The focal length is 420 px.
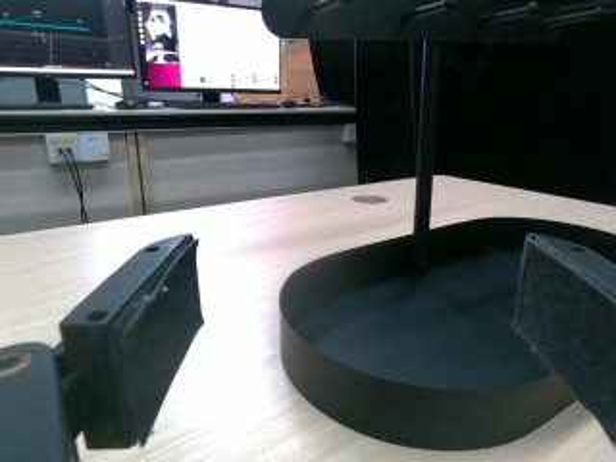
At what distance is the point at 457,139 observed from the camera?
4.334 feet

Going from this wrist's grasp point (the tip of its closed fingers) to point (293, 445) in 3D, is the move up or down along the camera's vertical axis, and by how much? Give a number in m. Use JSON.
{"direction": "down", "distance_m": 0.085}

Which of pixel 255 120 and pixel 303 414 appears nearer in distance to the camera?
pixel 303 414

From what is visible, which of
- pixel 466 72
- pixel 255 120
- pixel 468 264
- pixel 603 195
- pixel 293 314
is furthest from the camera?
pixel 255 120

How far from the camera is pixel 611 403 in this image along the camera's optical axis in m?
0.069

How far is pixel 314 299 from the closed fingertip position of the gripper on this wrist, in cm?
17.2

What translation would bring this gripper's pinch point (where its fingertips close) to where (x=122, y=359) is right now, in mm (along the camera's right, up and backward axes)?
(-41, -12, 48)

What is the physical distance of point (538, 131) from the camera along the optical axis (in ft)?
3.565

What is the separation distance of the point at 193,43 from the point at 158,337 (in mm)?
1811

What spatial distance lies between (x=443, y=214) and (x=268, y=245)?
9.25 inches

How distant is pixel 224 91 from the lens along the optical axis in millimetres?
1784

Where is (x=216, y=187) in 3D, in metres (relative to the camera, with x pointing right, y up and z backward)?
(-0.340, 0.161, -1.567)

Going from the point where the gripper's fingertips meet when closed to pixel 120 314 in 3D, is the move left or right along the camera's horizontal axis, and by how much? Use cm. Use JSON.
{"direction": "left", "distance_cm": 4.1}

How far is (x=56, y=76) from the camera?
1.485 meters

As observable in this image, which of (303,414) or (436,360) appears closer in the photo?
(303,414)

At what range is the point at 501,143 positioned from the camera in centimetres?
118.3

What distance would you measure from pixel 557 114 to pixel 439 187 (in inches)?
23.92

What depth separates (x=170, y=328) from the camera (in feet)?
0.273

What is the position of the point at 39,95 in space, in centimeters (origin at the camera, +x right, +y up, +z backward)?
(-100.1, 50.6, -156.7)

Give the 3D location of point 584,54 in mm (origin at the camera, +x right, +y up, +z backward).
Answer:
(652, 416, -965)

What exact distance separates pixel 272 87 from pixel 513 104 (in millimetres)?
1065

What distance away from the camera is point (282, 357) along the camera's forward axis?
23.2 cm

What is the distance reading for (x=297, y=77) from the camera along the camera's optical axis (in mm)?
1941

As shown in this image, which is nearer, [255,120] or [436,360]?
[436,360]

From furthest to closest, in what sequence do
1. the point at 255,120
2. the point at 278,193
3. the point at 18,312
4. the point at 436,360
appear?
the point at 278,193, the point at 255,120, the point at 18,312, the point at 436,360

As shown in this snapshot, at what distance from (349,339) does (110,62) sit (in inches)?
65.57

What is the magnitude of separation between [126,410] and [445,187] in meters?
0.653
